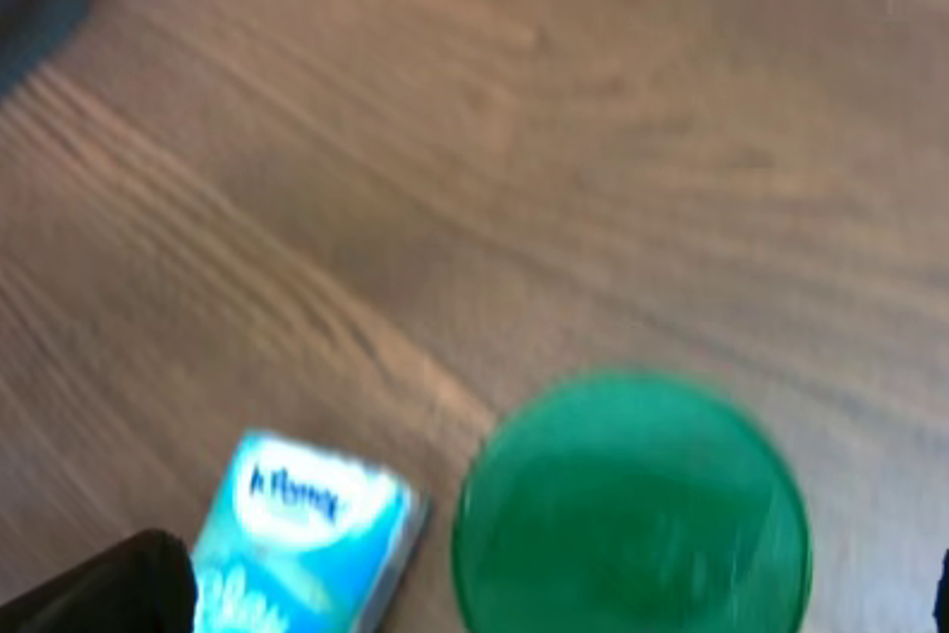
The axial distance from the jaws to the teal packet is 0.085 m.
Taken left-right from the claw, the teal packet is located 0.066 m left.
